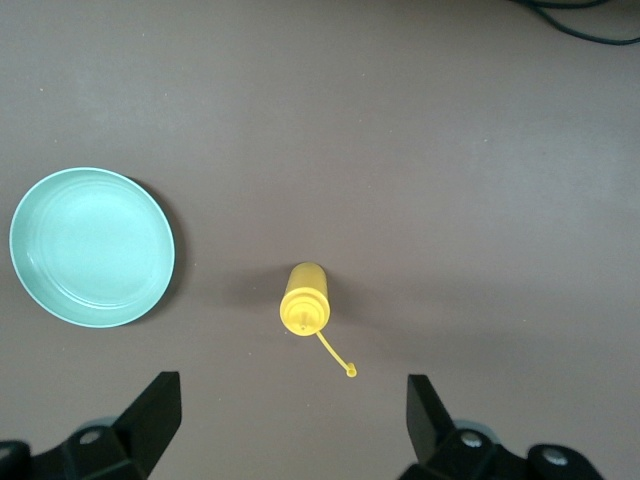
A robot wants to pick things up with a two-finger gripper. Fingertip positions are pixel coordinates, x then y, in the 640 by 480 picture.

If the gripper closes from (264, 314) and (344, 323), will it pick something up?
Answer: Yes

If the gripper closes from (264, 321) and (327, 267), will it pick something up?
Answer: Yes

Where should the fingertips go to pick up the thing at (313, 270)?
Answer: [[290, 336], [332, 279]]

